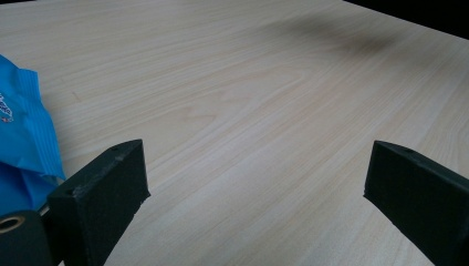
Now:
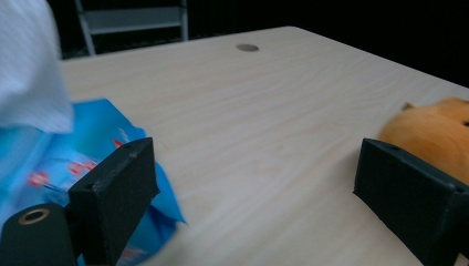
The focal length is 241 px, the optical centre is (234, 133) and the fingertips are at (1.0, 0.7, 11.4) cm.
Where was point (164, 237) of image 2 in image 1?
[31, 196]
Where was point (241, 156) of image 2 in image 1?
[171, 104]
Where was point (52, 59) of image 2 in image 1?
out of view
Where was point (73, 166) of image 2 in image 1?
out of view
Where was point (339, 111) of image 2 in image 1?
[297, 54]
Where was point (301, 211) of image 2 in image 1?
[234, 159]
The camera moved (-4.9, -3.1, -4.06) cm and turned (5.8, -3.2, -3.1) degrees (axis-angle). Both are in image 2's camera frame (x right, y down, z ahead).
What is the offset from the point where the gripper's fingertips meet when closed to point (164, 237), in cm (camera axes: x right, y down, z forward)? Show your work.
In image 1: (31, 196)
Lens distortion: small
With the camera's turn undone = (31, 196) rotated by (-5.8, 3.2, 3.1) degrees = (44, 209)
Shift in x = 44 − 164 = -120 px
Pixels from centre = 44 − 234 = -190 px
Depth = (focal length × move right − pixels from centre × move ahead) / shift = (241 × (-4.9) − (-190) × (-4.06)) / (-120) = (-1180.9 − 771.4) / (-120) = -1952.3 / (-120) = 16.3 cm
Right of the camera = (x − centre x) × depth / focal length = (164 − 234) × 16.3 / 241 = -4.7 cm
Down from the camera = (y − centre y) × depth / focal length = (237 − 133) × 16.3 / 241 = 7.0 cm
From the fingertips = (right, down, depth) − fingertips = (-4.7, 7.0, 16.3) − (1.0, 0.7, 11.4) = (-5.7, 6.3, 4.9) cm
Would the fingertips close on that exact spot? no
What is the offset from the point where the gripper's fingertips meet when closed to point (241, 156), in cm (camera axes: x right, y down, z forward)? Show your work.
In image 1: (171, 104)
Lens distortion: small
With the camera's turn undone = (171, 104) rotated by (-5.8, 3.2, 3.1) degrees = (187, 126)
Shift in x = 187 − 241 = -54 px
Pixels from centre = 187 − 234 = -47 px
Depth = (focal length × move right − pixels from centre × move ahead) / shift = (241 × (-4.9) − (-47) × (-4.06)) / (-54) = (-1180.9 − 190.82) / (-54) = -1371.72 / (-54) = 25.4 cm
Right of the camera = (x − centre x) × depth / focal length = (241 − 234) × 25.4 / 241 = 0.7 cm
Down from the camera = (y − centre y) × depth / focal length = (156 − 133) × 25.4 / 241 = 2.4 cm
From the fingertips = (right, down, depth) − fingertips = (0.7, 2.4, 25.4) − (1.0, 0.7, 11.4) = (-0.3, 1.7, 14.0) cm
Would the fingertips close on that exact spot? no
